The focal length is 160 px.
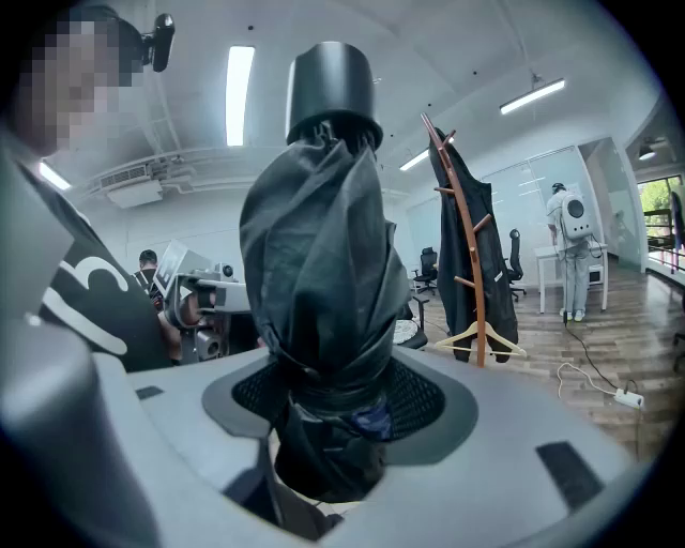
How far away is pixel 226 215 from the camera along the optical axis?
2.54 meters

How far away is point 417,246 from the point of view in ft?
14.35

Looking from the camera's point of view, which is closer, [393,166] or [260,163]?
[260,163]

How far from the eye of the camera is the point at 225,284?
14.2cm

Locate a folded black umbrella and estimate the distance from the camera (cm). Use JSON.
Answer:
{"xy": [321, 268], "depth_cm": 6.5}

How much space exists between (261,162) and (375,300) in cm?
372.8

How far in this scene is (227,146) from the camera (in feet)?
4.86

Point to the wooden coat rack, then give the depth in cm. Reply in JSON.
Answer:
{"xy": [471, 256], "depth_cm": 52.0}

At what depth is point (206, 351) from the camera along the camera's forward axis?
0.15 m

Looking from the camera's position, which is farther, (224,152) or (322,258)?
(224,152)

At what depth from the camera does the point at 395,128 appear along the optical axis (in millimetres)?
2856

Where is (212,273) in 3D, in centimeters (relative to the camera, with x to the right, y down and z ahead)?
(-16.3, 0.3, 17.0)

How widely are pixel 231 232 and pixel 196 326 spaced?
3171 mm

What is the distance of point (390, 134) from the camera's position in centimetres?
302.3

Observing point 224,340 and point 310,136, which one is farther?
point 224,340

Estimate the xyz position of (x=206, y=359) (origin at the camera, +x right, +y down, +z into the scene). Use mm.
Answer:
(-167, 108, 148)

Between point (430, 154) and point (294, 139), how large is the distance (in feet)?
3.00

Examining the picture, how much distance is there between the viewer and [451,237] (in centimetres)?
65.9

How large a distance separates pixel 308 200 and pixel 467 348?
0.91 meters
